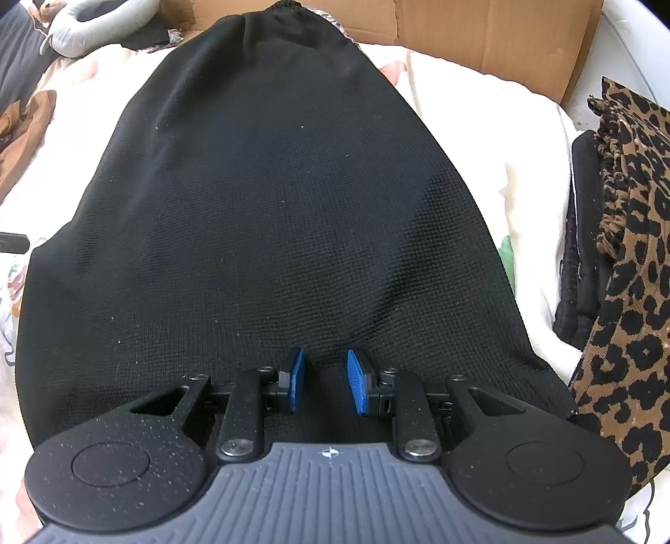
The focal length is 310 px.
the garment at pixel (272,209) distance from lens = 18.8 cm.
point (316,370) distance from lens = 13.6 cm.
point (184,319) distance from lens = 15.5 cm.
point (445,370) distance from lens = 12.4 cm.
